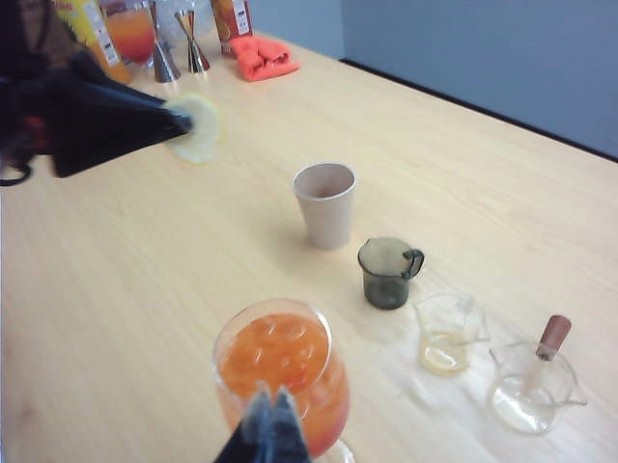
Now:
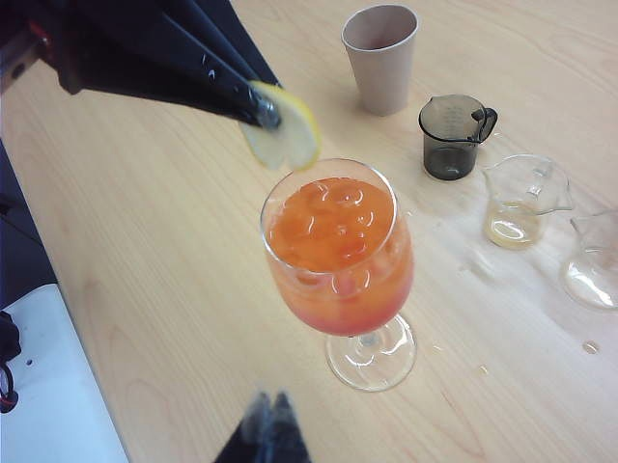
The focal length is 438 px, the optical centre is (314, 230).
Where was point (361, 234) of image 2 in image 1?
[302, 366]
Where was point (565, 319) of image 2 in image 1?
[494, 445]
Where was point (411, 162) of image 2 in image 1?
[354, 293]
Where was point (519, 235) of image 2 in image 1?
[451, 363]
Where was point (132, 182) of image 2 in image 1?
[85, 307]
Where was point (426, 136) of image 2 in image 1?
[364, 272]
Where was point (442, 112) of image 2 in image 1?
[378, 251]
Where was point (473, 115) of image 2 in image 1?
[404, 254]
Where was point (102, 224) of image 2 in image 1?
[48, 349]
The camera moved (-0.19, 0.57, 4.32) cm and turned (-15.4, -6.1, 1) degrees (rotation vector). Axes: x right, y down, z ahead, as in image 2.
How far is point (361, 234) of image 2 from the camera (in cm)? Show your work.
In image 1: (302, 366)
Lens distortion: small
With the camera's turn undone = (302, 366) rotated by (15.4, 6.1, -1) degrees = (350, 244)
Shift in x = 350 - 361 = -11 px
Pixels from centre = 350 - 314 = 36 px
Depth = (focal length × move right - pixels from centre × move ahead) / shift = (438 × (-0.19) - 36 × 4.32) / (-11) = (-83.22 - 155.52) / (-11) = -238.74 / (-11) = 21.7 cm
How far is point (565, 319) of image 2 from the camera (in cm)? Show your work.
In image 1: (494, 445)
Lens distortion: small
With the camera's turn undone = (494, 445) rotated by (15.4, 6.1, -1) degrees = (535, 316)
Shift in x = 535 - 565 = -30 px
Pixels from centre = 535 - 314 = 221 px
Depth = (focal length × move right - pixels from centre × move ahead) / shift = (438 × (-0.19) - 221 × 4.32) / (-30) = (-83.22 - 954.72) / (-30) = -1037.94 / (-30) = 34.6 cm
